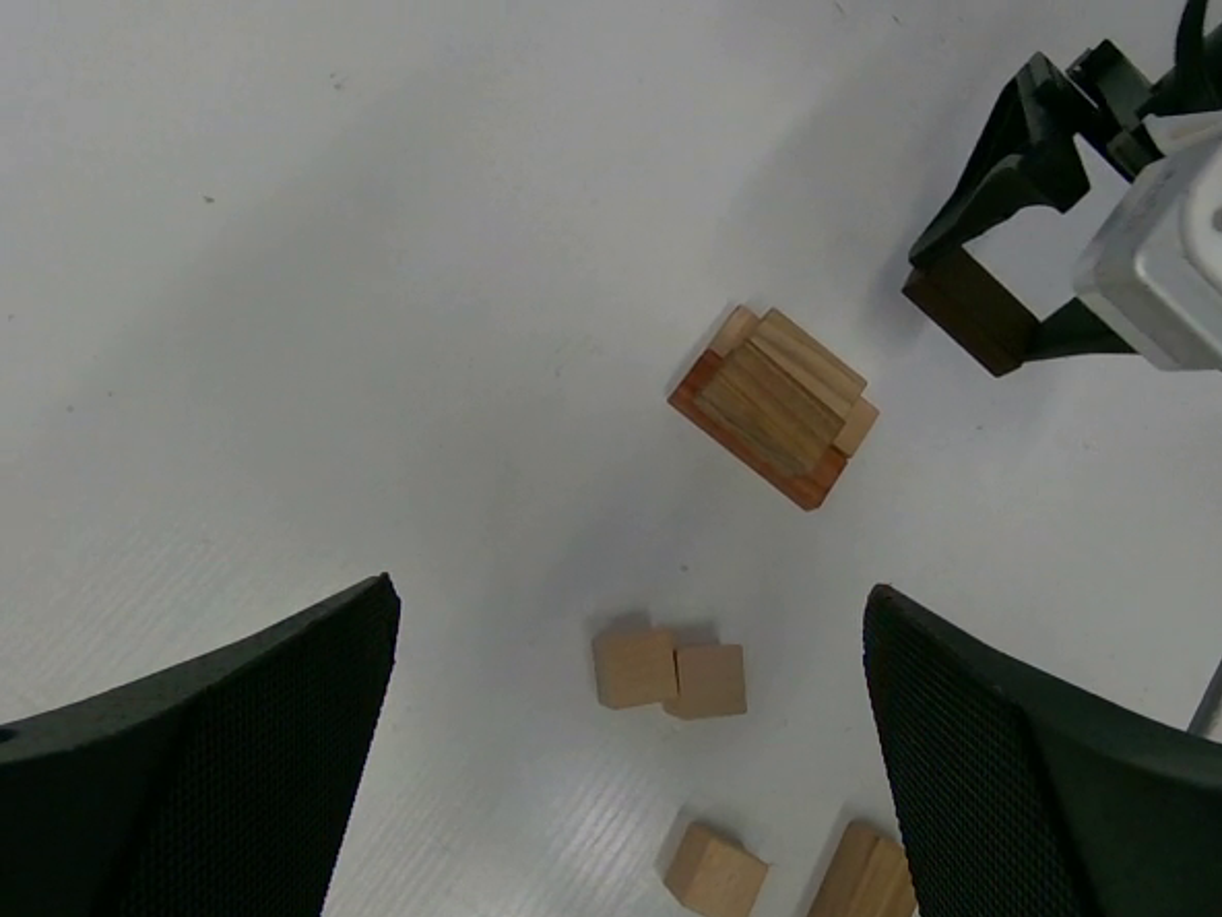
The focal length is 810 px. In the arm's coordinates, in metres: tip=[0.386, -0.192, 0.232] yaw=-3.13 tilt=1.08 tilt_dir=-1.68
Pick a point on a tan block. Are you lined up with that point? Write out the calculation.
Tan block: at (717, 878)
Going straight down, the gripper lands at: (536, 629)
Gap right in the picture ≈ 0.077 m
Gap up in the picture ≈ -0.103 m
Picture right, in the arm's axes = (cos(yaw), sin(yaw)) = (cos(-3.13), sin(-3.13)) = (-1.000, -0.012)
Picture up, in the arm's axes = (-sin(yaw), cos(yaw)) = (0.012, -1.000)
Move = gap right × picture right + gap up × picture up = 0.077 × (-1.000, -0.012) + (-0.103) × (0.012, -1.000) = (-0.078, 0.102) m
New position = tip + move = (0.386, -0.192) + (-0.078, 0.102) = (0.308, -0.090) m
Length of the move = √((-0.078)² + 0.102²) = 0.128 m
Lined up (within 0.02 m)? 0.128 ≥ 0.02, so no
